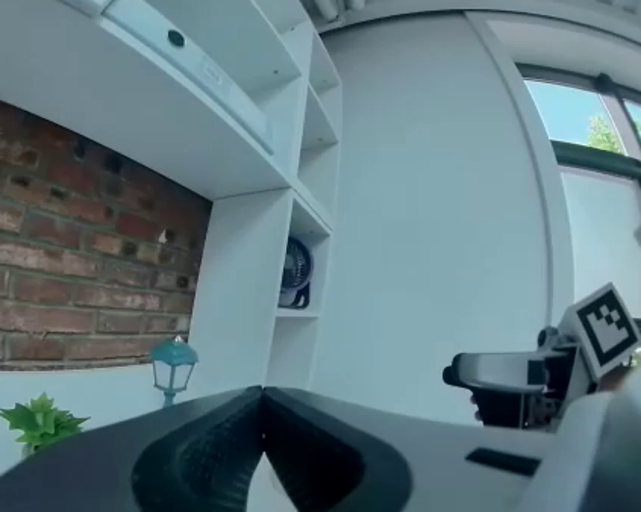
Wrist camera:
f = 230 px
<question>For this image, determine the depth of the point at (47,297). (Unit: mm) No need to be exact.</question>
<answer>227 millimeters.</answer>
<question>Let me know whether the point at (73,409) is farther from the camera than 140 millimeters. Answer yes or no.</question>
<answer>Yes.</answer>
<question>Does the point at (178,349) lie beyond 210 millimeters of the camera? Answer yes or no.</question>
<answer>Yes.</answer>
